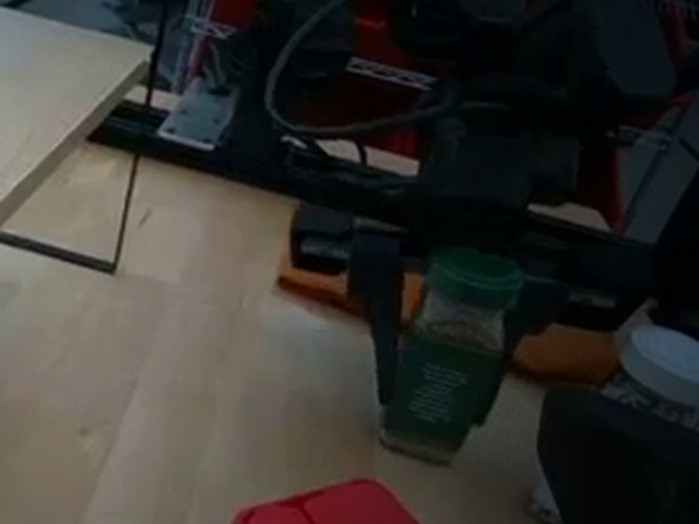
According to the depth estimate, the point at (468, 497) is forty-three centimetres from the camera.
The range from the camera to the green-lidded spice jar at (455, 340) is forty-one centimetres.
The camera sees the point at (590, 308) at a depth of forty-seven centimetres.
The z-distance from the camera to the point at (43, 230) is fifty-three centimetres.
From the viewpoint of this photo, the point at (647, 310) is seventy-one centimetres away.
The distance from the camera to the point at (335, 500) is twenty-seven centimetres.
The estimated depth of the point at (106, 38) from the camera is forty-three centimetres.
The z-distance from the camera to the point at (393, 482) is forty-two centimetres.
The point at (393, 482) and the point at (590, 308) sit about fourteen centimetres from each other.
